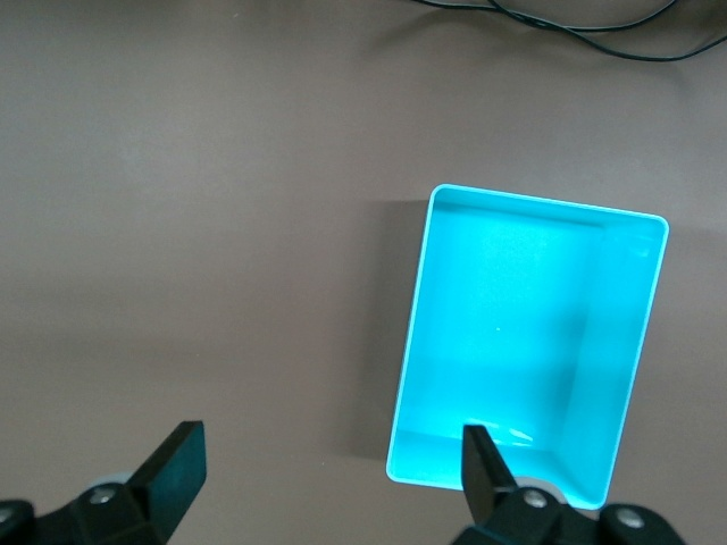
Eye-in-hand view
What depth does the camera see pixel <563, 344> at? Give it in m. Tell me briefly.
I'd estimate 0.554 meters.
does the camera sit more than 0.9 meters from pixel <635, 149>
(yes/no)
No
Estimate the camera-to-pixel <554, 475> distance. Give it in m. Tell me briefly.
The camera is 0.527 meters from pixel <554, 475>.
